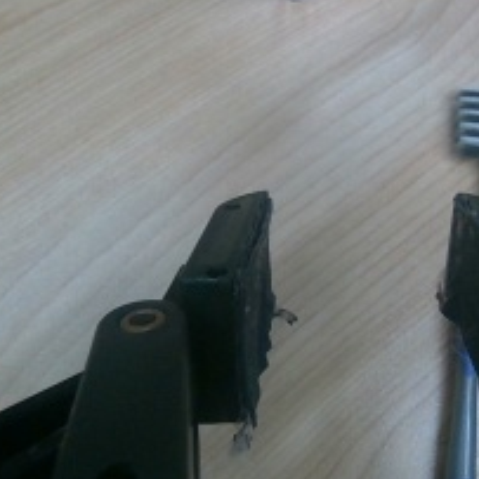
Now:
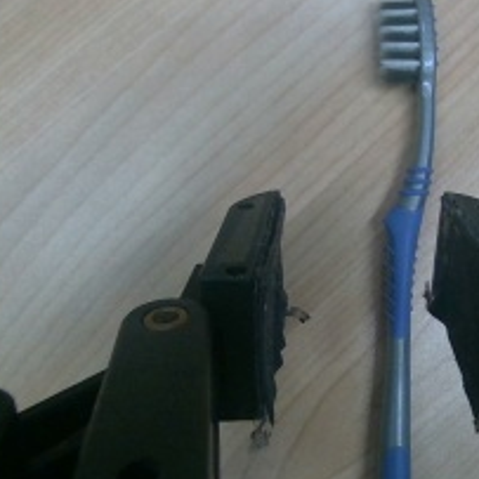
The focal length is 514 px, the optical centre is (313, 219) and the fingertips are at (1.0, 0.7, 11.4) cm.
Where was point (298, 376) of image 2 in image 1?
[370, 408]
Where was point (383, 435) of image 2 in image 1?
[450, 469]
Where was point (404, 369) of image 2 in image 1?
[472, 405]
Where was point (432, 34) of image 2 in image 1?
out of view
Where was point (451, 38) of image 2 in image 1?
out of view
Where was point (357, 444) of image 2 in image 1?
out of view
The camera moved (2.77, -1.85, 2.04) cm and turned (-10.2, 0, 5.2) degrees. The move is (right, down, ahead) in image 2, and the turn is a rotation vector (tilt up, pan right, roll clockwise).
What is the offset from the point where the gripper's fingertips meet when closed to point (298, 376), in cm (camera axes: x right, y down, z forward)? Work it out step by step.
Match in image 1: (370, 408)
Lens distortion: small
Without the rotation = (370, 408) rotated by (10.2, 0, -5.2) degrees = (379, 304)
Disparity in x = 379 - 298 = 81 px
Pixels from centre = 379 - 313 = 66 px
Depth = (focal length · move right - pixels from centre · move ahead) / disparity = (514 · 2.77 - 66 · 2.04) / 81 = (1423.78 - 134.64) / 81 = 1289.14 / 81 = 15.9 cm
Right of the camera = (x - centre x) · depth / focal length = (298 - 313) · 15.9 / 514 = -0.5 cm
Down from the camera = (y - centre y) · depth / focal length = (376 - 219) · 15.9 / 514 = 4.9 cm
From the fingertips = (right, down, depth) - fingertips = (-0.5, 4.9, 15.9) - (1.0, 0.7, 11.4) = (-1.5, 4.2, 4.5) cm
Between the fingers? no
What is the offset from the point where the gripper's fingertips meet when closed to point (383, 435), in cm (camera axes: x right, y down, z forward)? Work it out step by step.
Match in image 1: (450, 469)
Lens distortion: small
Without the rotation = (450, 469) rotated by (10.2, 0, -5.2) degrees = (458, 352)
Disparity in y = 352 - 435 = -83 px
Pixels from centre = 352 - 219 = 133 px
Depth = (focal length · move down - pixels from centre · move ahead) / disparity = (514 · (-1.85) - 133 · 2.04) / (-83) = (-950.9 - 271.32) / (-83) = -1222.22 / (-83) = 14.7 cm
Right of the camera = (x - centre x) · depth / focal length = (383 - 313) · 14.7 / 514 = 2.0 cm
Down from the camera = (y - centre y) · depth / focal length = (435 - 219) · 14.7 / 514 = 6.2 cm
From the fingertips = (right, down, depth) - fingertips = (2.0, 6.2, 14.7) - (1.0, 0.7, 11.4) = (1.0, 5.5, 3.3) cm
Between the fingers? no
